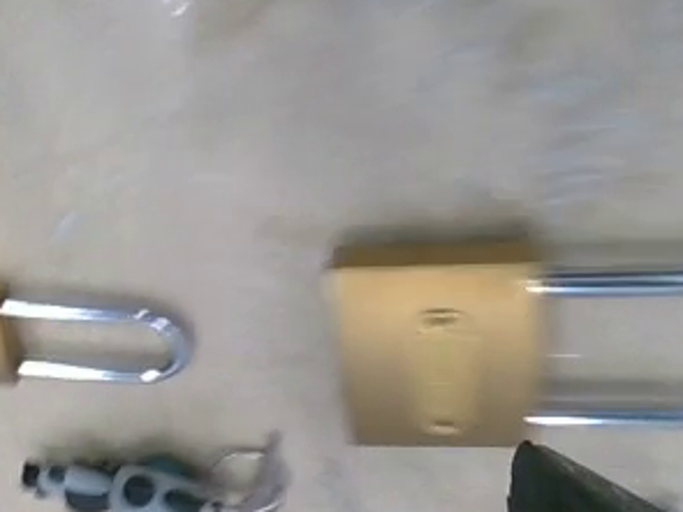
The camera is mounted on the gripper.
1. Is a larger brass padlock visible? Reply YES or NO.
YES
2. i need the depth for the point at (x=68, y=56)
A rough figure will do.
8 inches
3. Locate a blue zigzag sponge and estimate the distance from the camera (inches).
not in view
